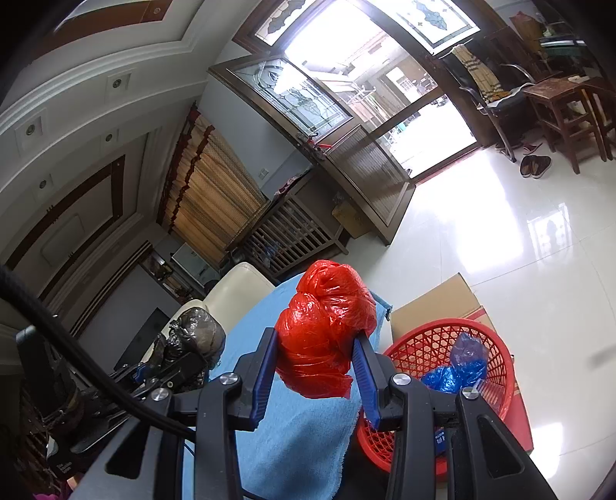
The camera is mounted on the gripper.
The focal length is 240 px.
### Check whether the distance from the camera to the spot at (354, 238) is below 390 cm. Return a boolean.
True

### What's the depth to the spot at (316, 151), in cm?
153.4 cm.

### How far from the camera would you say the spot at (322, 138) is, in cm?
158.5 cm.

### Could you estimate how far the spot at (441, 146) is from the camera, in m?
2.002 m.

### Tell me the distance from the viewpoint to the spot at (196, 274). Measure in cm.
458.1 cm.

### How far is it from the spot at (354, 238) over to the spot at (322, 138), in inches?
45.3 in.

